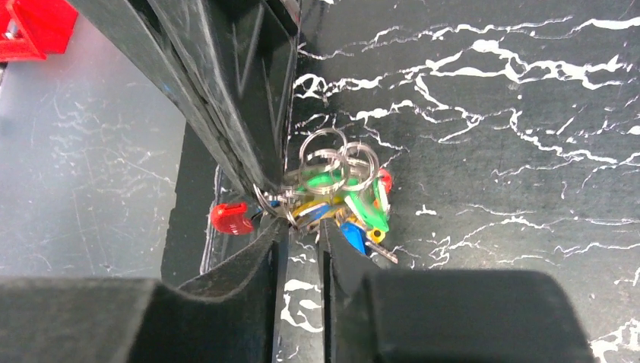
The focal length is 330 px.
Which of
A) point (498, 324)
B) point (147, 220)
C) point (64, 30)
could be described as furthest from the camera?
point (64, 30)

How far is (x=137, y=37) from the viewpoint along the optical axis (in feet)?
0.359

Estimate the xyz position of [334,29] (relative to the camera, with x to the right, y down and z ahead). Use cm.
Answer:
(1.5, -16.1, 35.0)

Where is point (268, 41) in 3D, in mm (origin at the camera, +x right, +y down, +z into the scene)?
(-23, -64, 150)

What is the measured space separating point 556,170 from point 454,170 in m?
0.074

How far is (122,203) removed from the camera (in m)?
0.377

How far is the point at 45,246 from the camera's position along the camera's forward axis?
15.72 inches

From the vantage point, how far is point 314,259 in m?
0.291

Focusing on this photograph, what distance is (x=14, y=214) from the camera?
0.432 m

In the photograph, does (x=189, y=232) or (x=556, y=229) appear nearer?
(x=556, y=229)

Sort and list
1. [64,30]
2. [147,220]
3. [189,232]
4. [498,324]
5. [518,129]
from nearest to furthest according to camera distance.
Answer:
[498,324] < [518,129] < [189,232] < [147,220] < [64,30]

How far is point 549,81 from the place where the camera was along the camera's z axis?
10.66 inches

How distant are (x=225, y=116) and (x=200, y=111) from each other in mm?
10

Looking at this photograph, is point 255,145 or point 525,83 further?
point 525,83

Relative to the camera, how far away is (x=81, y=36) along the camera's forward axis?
48.8 cm

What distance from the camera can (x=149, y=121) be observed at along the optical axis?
39.7cm

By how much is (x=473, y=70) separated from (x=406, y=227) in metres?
0.153

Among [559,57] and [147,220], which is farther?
[147,220]

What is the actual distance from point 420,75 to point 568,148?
13.4 centimetres

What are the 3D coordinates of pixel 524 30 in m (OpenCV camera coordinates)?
(0.179, -0.132, 0.288)

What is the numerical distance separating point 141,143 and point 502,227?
38.9 centimetres

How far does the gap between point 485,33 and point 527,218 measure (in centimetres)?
17.0

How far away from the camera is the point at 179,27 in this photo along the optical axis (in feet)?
0.345
